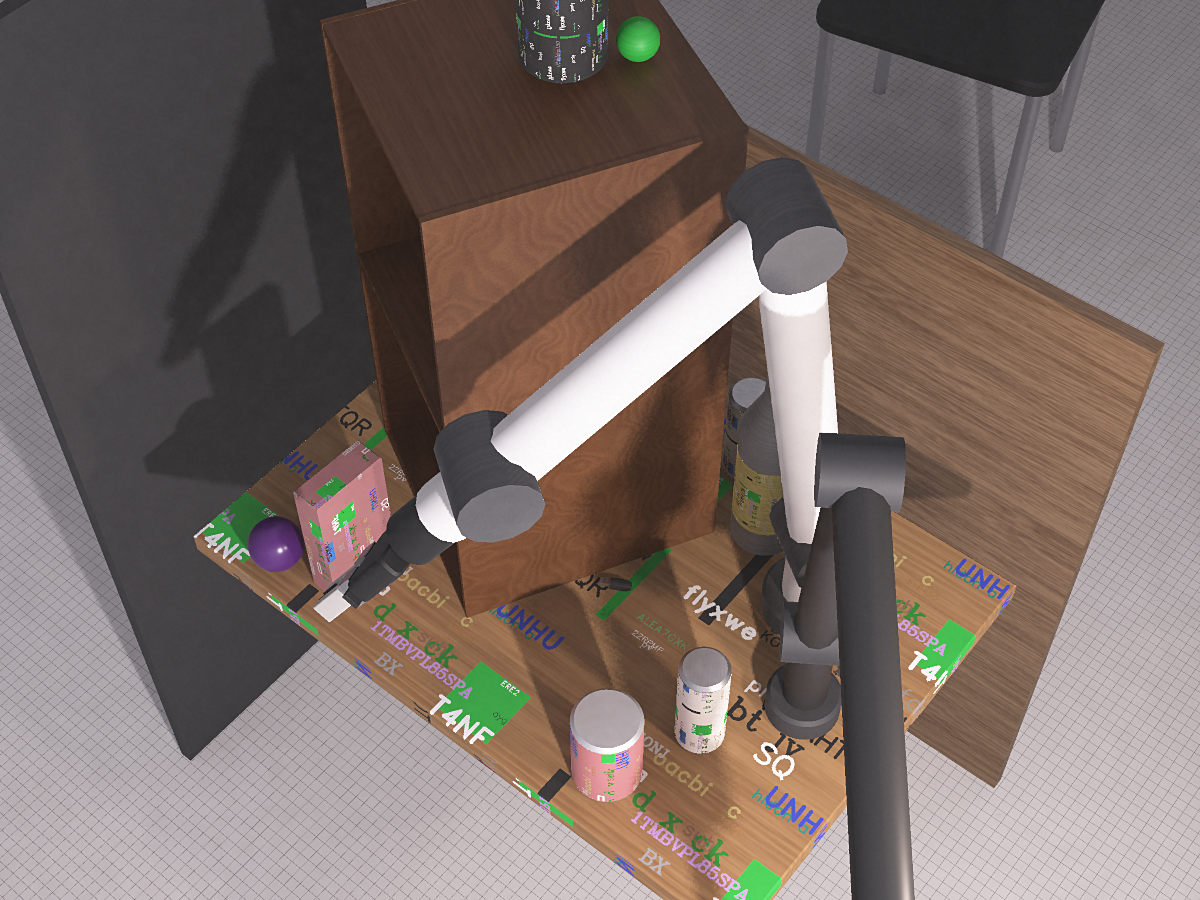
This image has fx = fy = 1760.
The z-distance from the camera to the box at (342,511) is 1.87 metres.
The distance from the spot at (793,200) to the can at (607,744) is 0.59 metres.
From where the picture was taken, the can at (607,744) is about 1.73 metres away.
The estimated distance from the plug at (616,583) to the ball at (276,544) is 0.38 metres.
Between the spot at (734,370) and the plug at (616,583), the one that comes first in depth is the plug at (616,583).
Relative to the camera, the ball at (276,544) sits at a depth of 1.94 metres.
